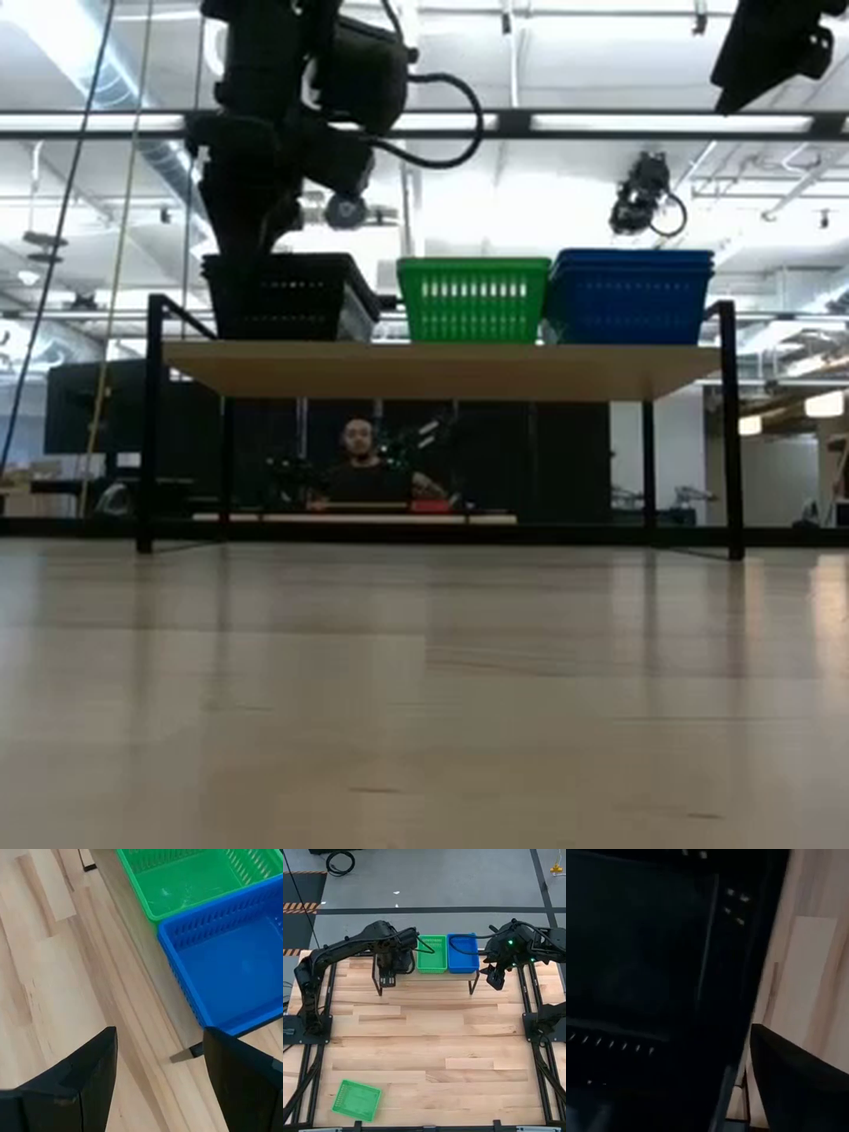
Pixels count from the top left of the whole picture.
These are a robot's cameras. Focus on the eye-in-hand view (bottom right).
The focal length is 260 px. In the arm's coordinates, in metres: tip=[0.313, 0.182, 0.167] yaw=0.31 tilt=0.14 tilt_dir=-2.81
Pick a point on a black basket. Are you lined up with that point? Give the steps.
Black basket: pixel (612, 951)
Spot straight below the gripper: (742, 954)
Error right in the picture ≈ -0.105 m
Error up in the picture ≈ 0.017 m
Picture right, in the arm's axes = (cos(yaw), sin(yaw)) = (cos(0.31), sin(0.31)) = (0.952, 0.305)
Picture up, in the arm's axes = (-sin(yaw), cos(yaw)) = (-0.305, 0.952)
Move = error right × picture right + error up × picture up = -0.105 × (0.952, 0.305) + 0.017 × (-0.305, 0.952) = (-0.105, -0.016) m
New position = tip + move = (0.313, 0.182) + (-0.105, -0.016) = (0.208, 0.166) m
Distance to move = √((-0.105)² + (-0.016)²) = 0.106 m
Lined up (within 0.02 m)? 0.106 ≥ 0.02, so no
